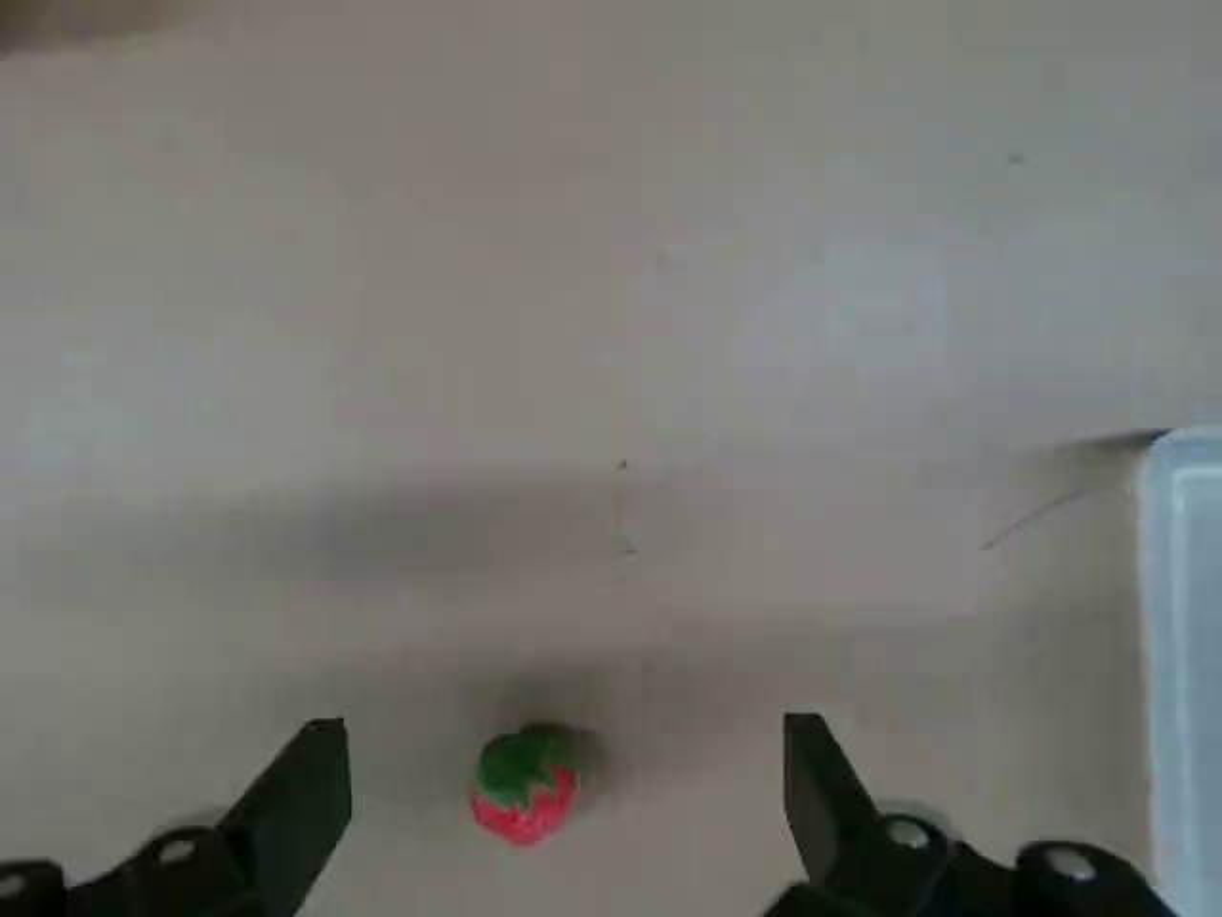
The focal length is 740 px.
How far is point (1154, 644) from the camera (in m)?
0.236
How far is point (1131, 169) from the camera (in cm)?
23.1
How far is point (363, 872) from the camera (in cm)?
25.2
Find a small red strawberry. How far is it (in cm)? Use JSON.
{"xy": [524, 791], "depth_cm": 22.4}
